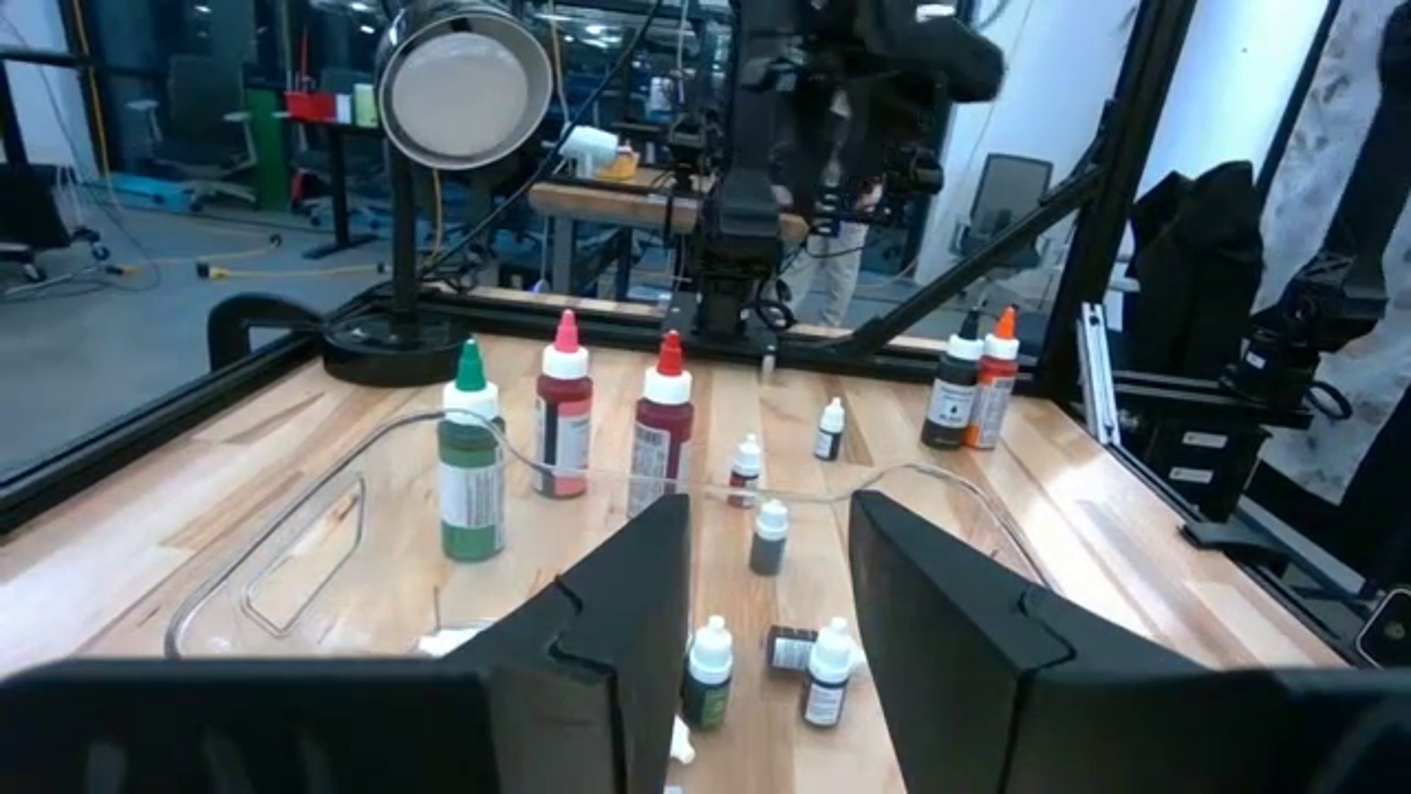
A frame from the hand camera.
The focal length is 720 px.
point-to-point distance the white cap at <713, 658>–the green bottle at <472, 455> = 165 millimetres.
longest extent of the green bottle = 123 millimetres.
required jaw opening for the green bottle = 32 millimetres.
